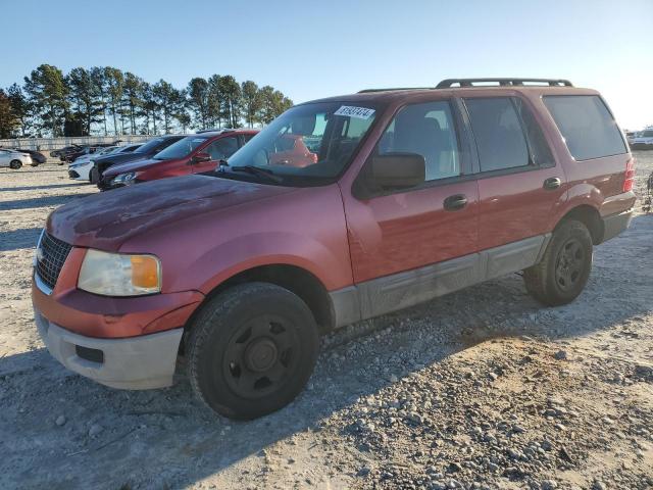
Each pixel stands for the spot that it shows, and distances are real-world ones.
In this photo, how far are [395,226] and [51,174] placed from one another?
28.8 meters

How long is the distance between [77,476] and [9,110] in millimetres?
77310

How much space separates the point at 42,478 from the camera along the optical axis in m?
2.54

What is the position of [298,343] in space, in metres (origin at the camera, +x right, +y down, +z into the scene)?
(-0.17, 0.60, 3.01)

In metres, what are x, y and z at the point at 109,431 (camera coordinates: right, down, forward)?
(-1.28, 1.10, 2.93)

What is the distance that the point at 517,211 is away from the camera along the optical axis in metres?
4.02

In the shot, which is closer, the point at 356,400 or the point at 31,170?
the point at 356,400

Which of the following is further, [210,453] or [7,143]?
[7,143]

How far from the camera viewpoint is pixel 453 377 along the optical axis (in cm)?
338

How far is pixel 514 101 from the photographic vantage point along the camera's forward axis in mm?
4211

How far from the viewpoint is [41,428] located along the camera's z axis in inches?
117

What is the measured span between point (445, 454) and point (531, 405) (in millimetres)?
751

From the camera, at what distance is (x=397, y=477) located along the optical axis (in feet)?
8.05

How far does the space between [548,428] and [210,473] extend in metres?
1.86

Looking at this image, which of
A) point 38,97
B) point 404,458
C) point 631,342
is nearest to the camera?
point 404,458

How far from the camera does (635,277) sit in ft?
17.8

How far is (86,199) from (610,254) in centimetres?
610

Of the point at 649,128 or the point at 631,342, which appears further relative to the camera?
the point at 649,128

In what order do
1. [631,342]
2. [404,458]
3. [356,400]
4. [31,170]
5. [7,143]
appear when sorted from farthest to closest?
1. [7,143]
2. [31,170]
3. [631,342]
4. [356,400]
5. [404,458]

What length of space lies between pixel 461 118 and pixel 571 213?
5.34 ft

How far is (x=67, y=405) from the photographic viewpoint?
320 cm

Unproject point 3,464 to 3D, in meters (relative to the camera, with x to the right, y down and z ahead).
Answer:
(-1.72, 1.17, 2.64)

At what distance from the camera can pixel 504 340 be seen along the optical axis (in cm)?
397
